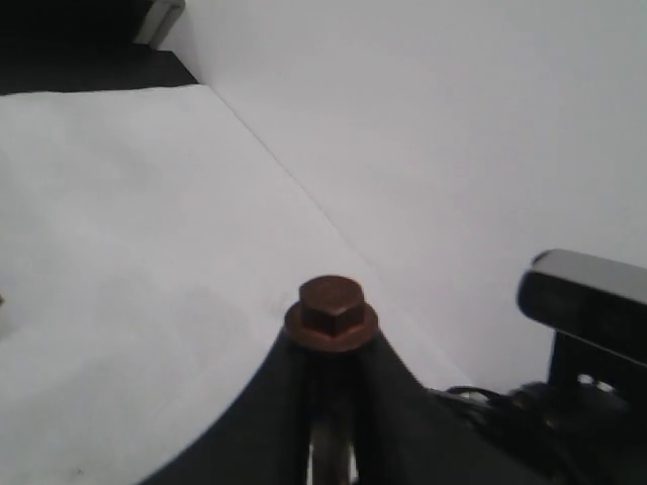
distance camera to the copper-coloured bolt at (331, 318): 10.0 cm.
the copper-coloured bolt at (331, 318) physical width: 2.0 cm.
